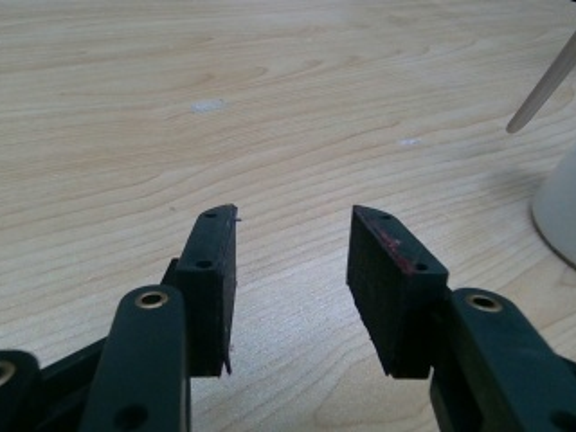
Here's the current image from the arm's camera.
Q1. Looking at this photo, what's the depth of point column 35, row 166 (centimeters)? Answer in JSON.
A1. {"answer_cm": 18.0}

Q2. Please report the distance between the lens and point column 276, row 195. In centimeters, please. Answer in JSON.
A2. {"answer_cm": 19.2}

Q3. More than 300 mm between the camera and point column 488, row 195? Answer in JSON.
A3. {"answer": false}

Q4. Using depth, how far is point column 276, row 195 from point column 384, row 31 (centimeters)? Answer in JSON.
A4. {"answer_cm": 26.7}

